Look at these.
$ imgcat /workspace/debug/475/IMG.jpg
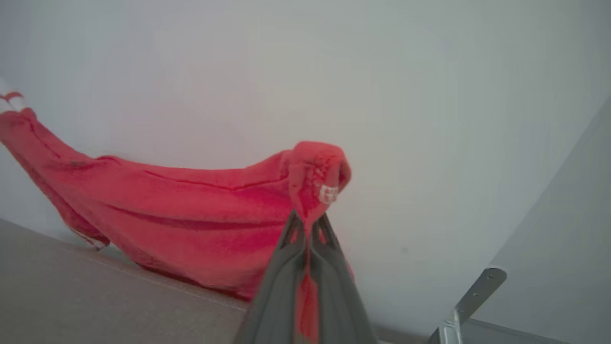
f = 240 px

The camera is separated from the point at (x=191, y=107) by 26 centimetres.
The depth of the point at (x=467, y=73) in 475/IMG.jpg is 18 centimetres.
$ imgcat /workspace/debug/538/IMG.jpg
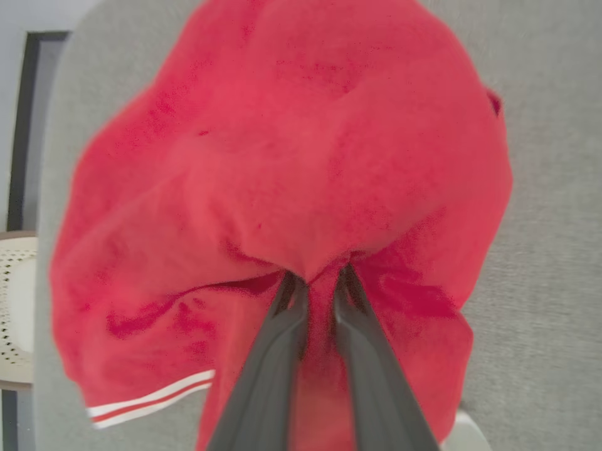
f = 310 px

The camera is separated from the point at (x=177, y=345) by 13 centimetres.
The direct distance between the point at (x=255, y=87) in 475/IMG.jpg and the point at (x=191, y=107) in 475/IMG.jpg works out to 9 centimetres.
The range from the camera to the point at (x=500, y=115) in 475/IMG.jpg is 19 centimetres.
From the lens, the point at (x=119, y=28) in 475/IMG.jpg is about 22 centimetres away.
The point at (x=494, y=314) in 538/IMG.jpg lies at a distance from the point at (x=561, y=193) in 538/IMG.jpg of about 6 centimetres.
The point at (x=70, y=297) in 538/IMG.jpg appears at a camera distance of 14 centimetres.
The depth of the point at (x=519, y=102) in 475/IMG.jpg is 19 centimetres.
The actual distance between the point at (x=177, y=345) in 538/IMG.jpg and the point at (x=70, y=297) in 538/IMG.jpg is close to 5 centimetres.
